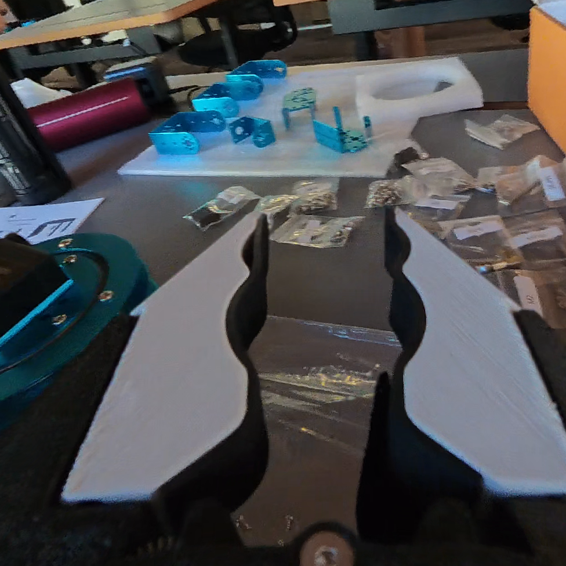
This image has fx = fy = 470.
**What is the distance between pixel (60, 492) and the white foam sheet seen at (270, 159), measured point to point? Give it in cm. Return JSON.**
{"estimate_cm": 41.9}

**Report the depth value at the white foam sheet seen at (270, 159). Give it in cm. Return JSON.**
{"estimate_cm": 45.8}

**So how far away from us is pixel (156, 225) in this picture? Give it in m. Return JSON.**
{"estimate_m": 0.422}

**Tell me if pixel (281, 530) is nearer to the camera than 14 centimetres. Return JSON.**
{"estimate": false}

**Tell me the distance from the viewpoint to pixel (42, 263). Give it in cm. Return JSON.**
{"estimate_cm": 22.0}

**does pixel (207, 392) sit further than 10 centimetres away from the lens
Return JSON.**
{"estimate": false}

